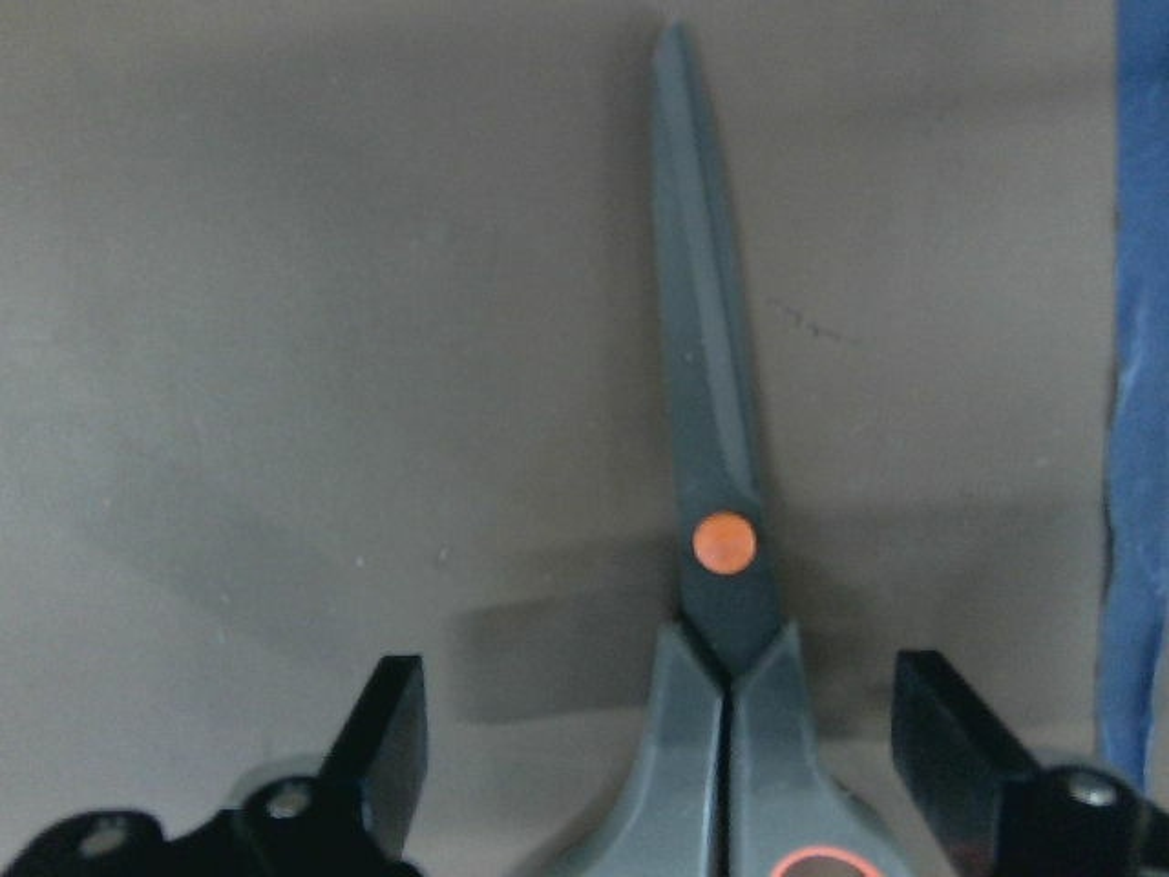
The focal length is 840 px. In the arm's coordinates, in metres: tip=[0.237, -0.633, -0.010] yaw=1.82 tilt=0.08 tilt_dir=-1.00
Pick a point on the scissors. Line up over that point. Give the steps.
Scissors: pixel (727, 795)
Going straight down, the gripper lands at: (655, 744)
Gap right in the image ≈ 0.012 m
Gap up in the image ≈ -0.001 m
Image right, in the arm's axes = (cos(yaw), sin(yaw)) = (cos(1.82), sin(1.82)) = (-0.247, 0.969)
Image up, in the arm's axes = (-sin(yaw), cos(yaw)) = (-0.969, -0.247)
Move = gap right * image right + gap up * image up = 0.012 * (-0.247, 0.969) + (-0.001) * (-0.969, -0.247) = (-0.002, 0.012) m
New position = tip + move = (0.237, -0.633) + (-0.002, 0.012) = (0.235, -0.621) m
Distance to move = sqrt((-0.002)^2 + 0.012^2) = 0.012 m
Lined up already (within 0.02 m)? 0.012 < 0.02, so yes
